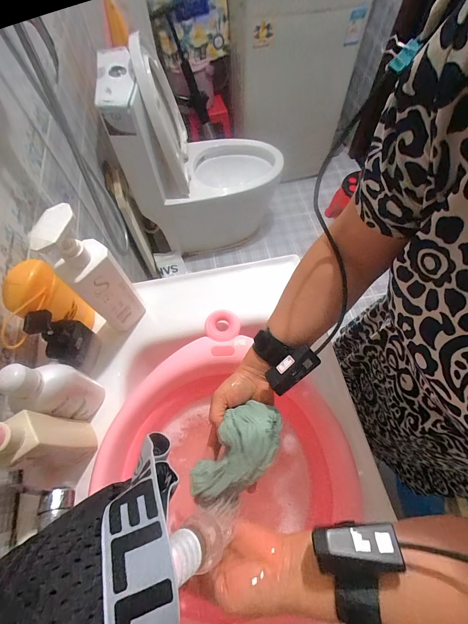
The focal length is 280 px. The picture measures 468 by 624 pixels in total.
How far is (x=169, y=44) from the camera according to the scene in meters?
1.346

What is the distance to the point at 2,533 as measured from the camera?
34.6 cm

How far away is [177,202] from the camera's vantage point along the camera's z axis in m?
1.189

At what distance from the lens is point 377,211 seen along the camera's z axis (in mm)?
262

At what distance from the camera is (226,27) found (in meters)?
1.254

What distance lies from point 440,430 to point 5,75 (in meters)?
0.943

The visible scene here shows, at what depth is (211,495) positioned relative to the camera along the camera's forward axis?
354 mm

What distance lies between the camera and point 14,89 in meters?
0.558

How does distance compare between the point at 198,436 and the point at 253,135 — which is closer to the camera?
the point at 198,436

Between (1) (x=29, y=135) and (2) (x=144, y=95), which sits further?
(2) (x=144, y=95)

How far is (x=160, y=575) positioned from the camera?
14.6 centimetres

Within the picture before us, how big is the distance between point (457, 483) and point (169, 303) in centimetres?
69.3

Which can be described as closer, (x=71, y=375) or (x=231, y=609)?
(x=231, y=609)

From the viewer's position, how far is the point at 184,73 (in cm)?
150.8

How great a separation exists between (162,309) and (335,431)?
40.4 cm

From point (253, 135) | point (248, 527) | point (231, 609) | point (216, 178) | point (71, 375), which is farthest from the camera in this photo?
point (253, 135)

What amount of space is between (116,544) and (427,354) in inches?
10.99

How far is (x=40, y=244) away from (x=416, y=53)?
0.369 meters

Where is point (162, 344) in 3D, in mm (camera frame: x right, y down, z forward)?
(-134, 60, 534)

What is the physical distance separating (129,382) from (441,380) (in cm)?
45.9

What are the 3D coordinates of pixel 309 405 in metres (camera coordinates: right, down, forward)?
(0.134, 0.167, 0.506)

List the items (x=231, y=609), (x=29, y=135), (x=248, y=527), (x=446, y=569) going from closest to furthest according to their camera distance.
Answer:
(x=446, y=569) < (x=231, y=609) < (x=248, y=527) < (x=29, y=135)

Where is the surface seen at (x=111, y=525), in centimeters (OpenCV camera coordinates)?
(-7.0, 12.3, 16.3)
